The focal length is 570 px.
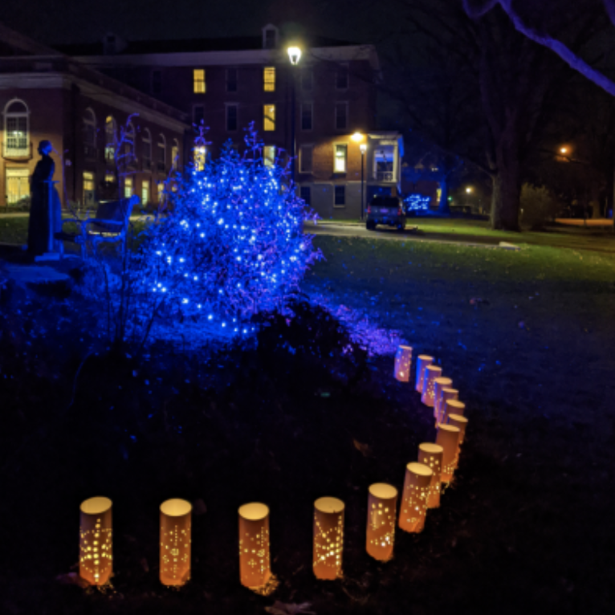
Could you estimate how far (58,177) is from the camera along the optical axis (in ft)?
99.0

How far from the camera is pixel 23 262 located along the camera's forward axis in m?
8.30

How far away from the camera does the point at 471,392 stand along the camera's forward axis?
5051 mm

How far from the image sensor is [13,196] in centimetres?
3098

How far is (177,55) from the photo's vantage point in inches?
1724

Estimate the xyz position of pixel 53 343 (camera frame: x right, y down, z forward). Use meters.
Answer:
(-2.17, 0.30, 4.84)

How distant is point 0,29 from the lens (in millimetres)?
33969

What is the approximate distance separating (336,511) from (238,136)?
44.8m

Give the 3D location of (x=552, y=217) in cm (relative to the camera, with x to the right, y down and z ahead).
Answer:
(1806, -665, 4178)

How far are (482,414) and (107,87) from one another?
1348 inches

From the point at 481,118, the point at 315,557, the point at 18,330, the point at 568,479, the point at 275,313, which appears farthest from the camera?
the point at 481,118

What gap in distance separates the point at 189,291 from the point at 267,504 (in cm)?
360

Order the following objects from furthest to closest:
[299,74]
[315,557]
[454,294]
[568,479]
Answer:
1. [299,74]
2. [454,294]
3. [568,479]
4. [315,557]

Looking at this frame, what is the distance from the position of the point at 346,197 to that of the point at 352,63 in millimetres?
9851

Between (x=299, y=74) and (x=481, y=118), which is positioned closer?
(x=481, y=118)

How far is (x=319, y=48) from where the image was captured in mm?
42500

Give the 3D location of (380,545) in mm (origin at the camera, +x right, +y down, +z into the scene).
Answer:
(346, 1120, 2670)

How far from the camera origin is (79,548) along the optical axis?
8.16ft

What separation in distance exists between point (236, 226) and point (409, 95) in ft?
128

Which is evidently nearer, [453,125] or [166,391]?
[166,391]

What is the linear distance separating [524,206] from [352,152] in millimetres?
14307

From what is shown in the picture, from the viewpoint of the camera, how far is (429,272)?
42.2ft

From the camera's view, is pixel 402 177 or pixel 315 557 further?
pixel 402 177
